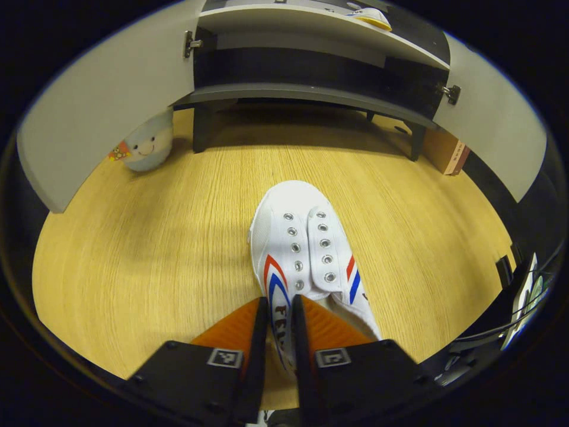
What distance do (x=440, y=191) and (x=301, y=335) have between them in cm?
40.2

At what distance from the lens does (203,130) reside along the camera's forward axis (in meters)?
0.258

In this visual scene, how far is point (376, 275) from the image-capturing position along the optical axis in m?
0.186

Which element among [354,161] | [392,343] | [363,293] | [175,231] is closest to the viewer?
[392,343]

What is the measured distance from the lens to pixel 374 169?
30.2cm

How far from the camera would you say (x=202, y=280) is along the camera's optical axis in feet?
0.542

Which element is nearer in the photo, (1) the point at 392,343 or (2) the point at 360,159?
(1) the point at 392,343

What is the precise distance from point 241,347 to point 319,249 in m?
0.106

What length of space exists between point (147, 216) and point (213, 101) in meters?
0.208

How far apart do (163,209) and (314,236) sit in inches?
7.51

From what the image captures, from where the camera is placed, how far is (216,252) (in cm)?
18.6

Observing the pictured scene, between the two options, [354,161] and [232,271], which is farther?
[354,161]

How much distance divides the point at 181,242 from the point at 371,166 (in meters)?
0.327

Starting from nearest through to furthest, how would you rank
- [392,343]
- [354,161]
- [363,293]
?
[392,343] < [363,293] < [354,161]

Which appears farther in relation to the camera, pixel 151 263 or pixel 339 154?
pixel 339 154

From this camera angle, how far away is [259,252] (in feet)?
0.497

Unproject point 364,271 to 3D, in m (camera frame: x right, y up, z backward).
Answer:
(0.090, -0.073, -0.189)

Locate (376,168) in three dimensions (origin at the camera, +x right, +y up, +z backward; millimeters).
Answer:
(167, 93, -305)

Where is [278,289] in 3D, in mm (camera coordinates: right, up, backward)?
(-4, -66, -135)

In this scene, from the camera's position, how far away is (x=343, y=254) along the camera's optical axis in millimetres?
158

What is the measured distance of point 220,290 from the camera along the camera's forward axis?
0.532 feet

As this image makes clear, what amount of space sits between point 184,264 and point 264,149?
23.7cm

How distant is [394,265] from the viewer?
0.643 feet
